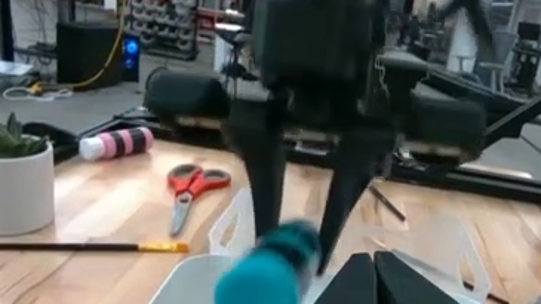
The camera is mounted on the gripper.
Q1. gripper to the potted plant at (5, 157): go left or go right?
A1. Left.

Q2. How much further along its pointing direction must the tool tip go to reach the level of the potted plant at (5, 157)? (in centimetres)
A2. 30.8 cm.

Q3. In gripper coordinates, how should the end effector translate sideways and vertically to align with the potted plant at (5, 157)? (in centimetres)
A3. 30.0 cm to the left, then 6.4 cm down.

